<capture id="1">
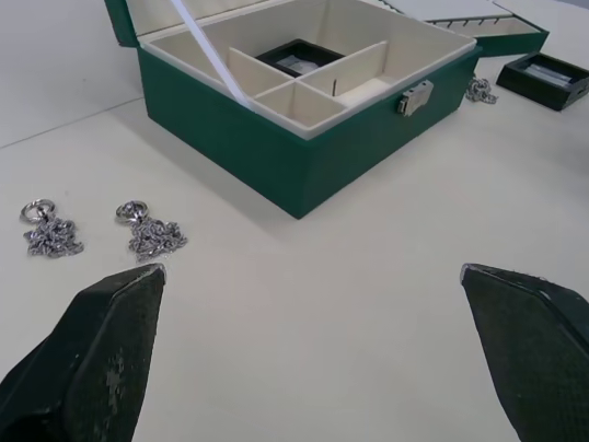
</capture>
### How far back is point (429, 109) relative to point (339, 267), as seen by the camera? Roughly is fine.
94 millimetres more distance.

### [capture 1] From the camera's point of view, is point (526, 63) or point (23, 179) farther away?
Probably point (526, 63).

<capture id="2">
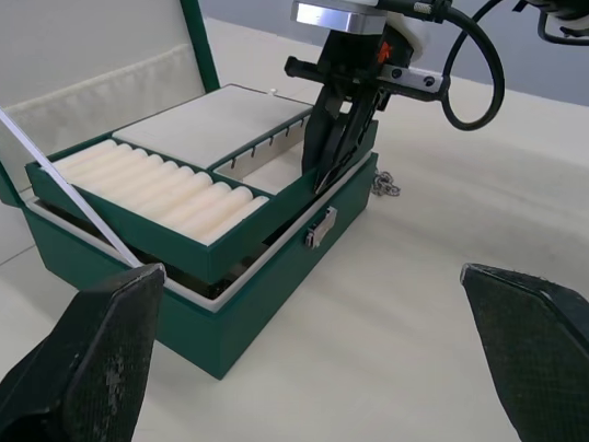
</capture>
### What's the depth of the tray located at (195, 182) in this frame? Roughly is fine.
266 millimetres.

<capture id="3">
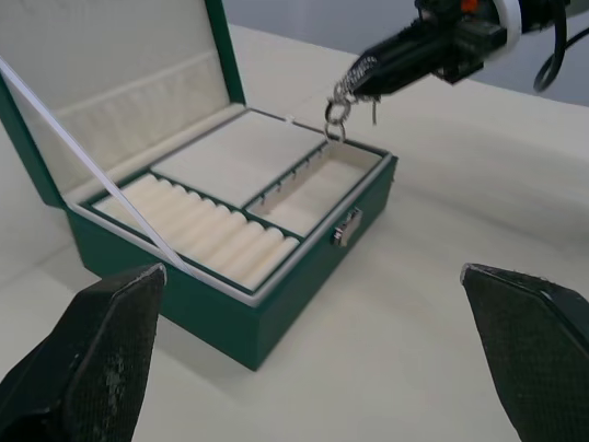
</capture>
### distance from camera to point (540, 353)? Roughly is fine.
73 millimetres.

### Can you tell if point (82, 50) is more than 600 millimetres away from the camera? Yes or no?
no

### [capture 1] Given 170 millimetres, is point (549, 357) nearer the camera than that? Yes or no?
yes

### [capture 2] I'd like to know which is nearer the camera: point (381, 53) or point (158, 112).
Point (381, 53) sits closer.

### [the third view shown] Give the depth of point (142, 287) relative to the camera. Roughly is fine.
About 82 millimetres.

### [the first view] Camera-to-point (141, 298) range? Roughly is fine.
Point (141, 298) sits about 84 millimetres away.

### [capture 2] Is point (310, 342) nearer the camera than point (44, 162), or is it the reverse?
I'd say point (44, 162).

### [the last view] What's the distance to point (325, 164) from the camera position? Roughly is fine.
It's about 392 millimetres away.

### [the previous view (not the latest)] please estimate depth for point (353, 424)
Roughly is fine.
Estimated at 239 millimetres.

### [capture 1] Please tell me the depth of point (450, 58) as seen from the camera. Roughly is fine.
About 336 millimetres from the camera.

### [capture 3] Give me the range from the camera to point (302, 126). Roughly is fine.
Somewhere near 416 millimetres.

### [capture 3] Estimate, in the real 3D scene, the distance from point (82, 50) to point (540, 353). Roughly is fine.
I'd say 346 millimetres.

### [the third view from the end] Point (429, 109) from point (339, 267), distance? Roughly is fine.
It's about 168 millimetres.

